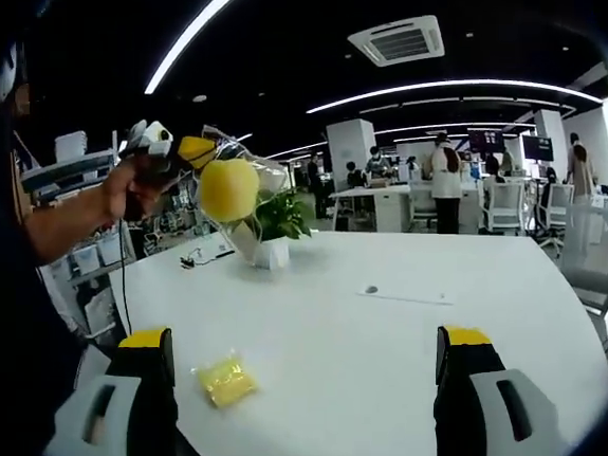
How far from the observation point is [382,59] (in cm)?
196.2

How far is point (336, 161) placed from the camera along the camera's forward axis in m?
5.974

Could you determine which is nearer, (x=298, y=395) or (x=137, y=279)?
(x=298, y=395)

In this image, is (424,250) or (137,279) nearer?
(424,250)

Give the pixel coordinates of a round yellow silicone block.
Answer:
(229,189)

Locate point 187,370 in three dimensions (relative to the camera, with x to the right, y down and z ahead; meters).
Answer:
(-0.259, 0.316, 0.370)

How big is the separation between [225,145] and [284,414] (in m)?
0.413

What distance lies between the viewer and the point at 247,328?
52.6 centimetres

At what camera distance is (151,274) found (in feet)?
3.434

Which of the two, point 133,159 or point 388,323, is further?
point 388,323

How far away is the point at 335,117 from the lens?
543.9cm

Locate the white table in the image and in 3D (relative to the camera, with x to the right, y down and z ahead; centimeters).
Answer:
(388, 342), at (17.7, 23.8, 39.8)

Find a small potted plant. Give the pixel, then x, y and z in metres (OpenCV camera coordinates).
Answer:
(275,225), at (-0.110, -0.008, 0.854)

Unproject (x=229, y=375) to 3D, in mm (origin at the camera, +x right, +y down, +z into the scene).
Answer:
(-135, 266, 324)

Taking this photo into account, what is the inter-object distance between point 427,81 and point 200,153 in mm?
4123

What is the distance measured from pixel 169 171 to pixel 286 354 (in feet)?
1.342

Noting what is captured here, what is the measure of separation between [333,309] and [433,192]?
2440 millimetres

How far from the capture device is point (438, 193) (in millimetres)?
2287

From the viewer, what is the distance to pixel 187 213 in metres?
5.719

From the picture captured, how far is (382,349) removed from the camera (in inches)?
15.05

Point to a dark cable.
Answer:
[191, 261]
